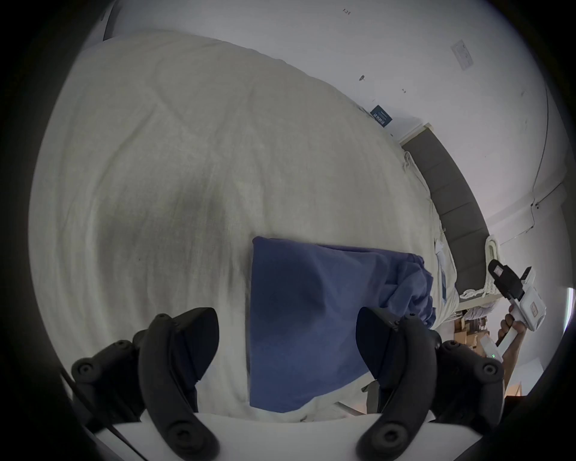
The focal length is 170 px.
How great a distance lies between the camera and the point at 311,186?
0.244 meters

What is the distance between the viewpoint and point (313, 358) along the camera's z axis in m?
0.141

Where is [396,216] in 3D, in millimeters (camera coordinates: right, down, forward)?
(289, -40, 397)

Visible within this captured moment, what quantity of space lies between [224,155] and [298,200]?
11.0cm

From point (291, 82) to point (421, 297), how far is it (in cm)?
68.6

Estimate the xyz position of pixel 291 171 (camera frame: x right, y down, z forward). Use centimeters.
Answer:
(0.4, -8.3, 23.0)

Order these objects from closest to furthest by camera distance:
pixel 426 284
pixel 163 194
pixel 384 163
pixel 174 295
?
pixel 174 295
pixel 163 194
pixel 426 284
pixel 384 163

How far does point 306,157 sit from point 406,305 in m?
0.305

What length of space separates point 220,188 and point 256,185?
0.142 feet

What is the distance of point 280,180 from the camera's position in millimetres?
213

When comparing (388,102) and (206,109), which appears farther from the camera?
(388,102)

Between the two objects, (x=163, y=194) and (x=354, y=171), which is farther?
(x=354, y=171)

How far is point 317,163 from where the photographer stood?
0.276 m

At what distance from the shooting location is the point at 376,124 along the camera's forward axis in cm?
81.1

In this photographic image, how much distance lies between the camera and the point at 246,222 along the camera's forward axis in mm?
168

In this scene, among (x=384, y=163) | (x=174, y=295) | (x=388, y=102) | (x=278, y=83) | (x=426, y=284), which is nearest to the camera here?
(x=174, y=295)

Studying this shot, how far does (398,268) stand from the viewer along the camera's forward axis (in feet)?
0.945

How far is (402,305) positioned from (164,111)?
471 millimetres

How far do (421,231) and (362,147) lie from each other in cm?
37.0

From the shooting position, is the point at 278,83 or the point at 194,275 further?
the point at 278,83

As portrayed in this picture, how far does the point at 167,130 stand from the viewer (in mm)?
148

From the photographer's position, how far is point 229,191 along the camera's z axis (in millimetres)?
169

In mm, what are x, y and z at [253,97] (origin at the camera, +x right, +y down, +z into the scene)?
(-67, -258, 258)
